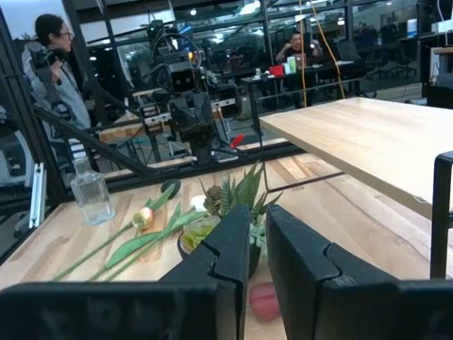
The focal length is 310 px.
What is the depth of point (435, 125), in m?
0.34
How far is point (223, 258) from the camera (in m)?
0.07
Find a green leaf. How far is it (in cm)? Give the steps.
Pixel: (140, 241)
Endpoints: (108, 261), (153, 232)
Apparent size = √((153 - 108)² + (261 - 232)²) = 54 px
Physical size ≈ 8.0 cm
Depth = focal length · physical size / apparent size = 310 · 8.0 / 54 = 45.9 cm
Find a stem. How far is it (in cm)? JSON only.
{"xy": [127, 227], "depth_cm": 55.1}
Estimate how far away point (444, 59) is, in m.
3.43
